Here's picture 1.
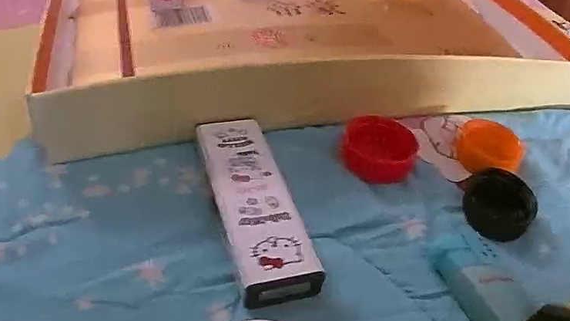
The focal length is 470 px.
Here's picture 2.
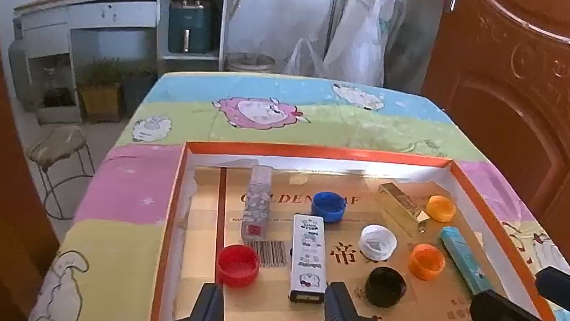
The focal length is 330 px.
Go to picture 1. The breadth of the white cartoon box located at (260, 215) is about 25 mm.
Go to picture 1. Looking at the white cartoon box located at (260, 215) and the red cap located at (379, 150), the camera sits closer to the white cartoon box.
